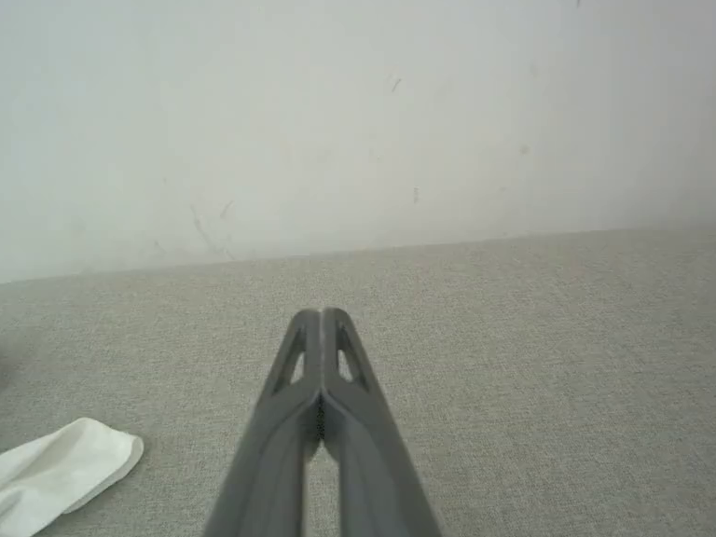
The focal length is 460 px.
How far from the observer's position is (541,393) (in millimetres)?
273

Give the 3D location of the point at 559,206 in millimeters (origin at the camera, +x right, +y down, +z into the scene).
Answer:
(250, -77, 582)

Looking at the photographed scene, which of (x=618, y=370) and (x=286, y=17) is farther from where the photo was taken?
(x=286, y=17)

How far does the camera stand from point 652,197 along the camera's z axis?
0.59m

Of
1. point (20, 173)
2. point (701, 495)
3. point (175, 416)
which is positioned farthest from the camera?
point (20, 173)

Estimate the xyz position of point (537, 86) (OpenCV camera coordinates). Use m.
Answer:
(0.190, -0.194, 0.493)

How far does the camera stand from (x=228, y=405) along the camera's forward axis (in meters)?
0.27

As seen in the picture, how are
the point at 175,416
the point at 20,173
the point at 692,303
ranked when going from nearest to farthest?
the point at 175,416, the point at 692,303, the point at 20,173

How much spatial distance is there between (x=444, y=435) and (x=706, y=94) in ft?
1.72

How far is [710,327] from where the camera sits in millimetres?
324

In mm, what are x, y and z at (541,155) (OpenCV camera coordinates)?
(211, -131, 539)

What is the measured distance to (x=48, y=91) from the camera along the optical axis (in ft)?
1.42

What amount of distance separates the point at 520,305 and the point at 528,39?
0.948 feet

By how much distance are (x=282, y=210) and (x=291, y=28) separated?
196 mm

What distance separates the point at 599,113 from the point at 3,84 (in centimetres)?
62.5

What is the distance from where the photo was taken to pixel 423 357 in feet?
0.99

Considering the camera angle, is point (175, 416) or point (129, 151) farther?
point (129, 151)

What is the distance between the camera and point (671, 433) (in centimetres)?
25.1

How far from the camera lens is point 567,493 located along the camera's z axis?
0.22 meters

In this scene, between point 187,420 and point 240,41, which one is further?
point 240,41

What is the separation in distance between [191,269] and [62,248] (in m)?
0.23

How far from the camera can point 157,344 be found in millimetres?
322
